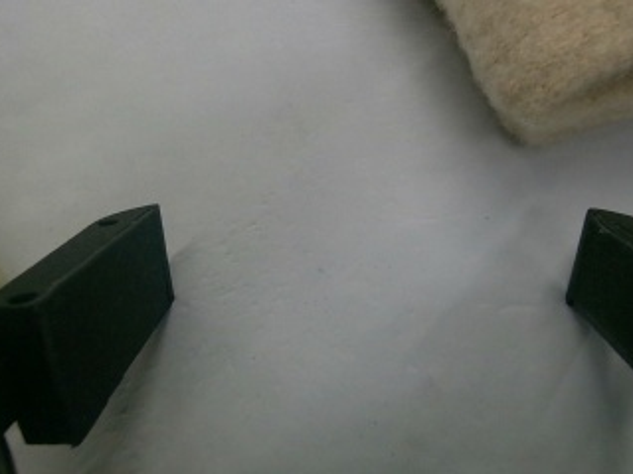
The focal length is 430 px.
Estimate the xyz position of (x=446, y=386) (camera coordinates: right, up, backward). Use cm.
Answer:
(2.7, -3.2, -8.9)

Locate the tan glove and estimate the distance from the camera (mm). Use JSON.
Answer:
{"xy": [606, 60], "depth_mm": 82}

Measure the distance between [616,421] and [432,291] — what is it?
46mm

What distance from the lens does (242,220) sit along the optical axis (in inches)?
4.23

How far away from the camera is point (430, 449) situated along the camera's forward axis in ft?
0.277

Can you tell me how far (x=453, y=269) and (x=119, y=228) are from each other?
0.071 meters

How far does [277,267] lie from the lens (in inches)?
4.01

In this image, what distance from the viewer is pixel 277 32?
13.3 centimetres

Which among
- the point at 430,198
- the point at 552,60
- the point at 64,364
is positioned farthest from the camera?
the point at 430,198

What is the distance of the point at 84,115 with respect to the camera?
122 mm

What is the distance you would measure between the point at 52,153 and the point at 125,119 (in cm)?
2.0

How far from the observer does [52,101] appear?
0.409 ft

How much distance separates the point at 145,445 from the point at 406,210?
3.03 inches

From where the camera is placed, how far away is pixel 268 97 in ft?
0.402

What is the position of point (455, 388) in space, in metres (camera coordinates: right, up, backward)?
(0.030, -0.032, -0.089)

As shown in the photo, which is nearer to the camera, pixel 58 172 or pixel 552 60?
pixel 552 60

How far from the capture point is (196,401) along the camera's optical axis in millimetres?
91

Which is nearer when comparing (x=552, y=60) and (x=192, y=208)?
(x=552, y=60)
